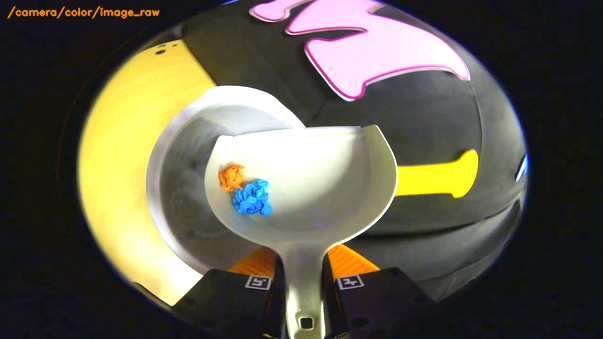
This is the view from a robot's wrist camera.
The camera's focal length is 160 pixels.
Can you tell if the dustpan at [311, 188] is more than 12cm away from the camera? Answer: Yes.
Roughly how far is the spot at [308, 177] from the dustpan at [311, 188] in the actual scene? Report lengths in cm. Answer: Approx. 1.5cm.
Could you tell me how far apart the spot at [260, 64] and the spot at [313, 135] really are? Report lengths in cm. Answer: Approx. 22.3cm.
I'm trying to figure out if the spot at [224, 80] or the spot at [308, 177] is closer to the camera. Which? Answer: The spot at [308, 177].
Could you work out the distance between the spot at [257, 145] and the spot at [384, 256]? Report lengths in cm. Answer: Approx. 63.3cm.
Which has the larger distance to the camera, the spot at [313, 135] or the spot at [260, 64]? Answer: The spot at [260, 64].
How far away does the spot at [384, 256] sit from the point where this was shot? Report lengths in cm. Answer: Approx. 45.3cm.
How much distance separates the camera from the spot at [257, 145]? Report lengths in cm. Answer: Approx. 19.1cm.
